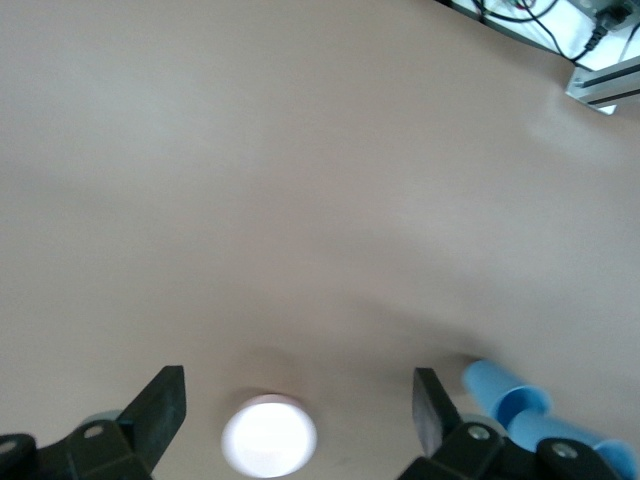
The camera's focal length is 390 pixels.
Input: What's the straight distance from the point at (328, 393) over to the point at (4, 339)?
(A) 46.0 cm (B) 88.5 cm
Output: (A) 46.0 cm
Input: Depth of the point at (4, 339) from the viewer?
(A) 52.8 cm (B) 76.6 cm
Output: (A) 52.8 cm
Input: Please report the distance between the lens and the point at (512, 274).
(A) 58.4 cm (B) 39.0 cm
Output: (A) 58.4 cm
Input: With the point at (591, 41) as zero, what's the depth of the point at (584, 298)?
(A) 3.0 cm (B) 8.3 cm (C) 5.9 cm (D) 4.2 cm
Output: (B) 8.3 cm
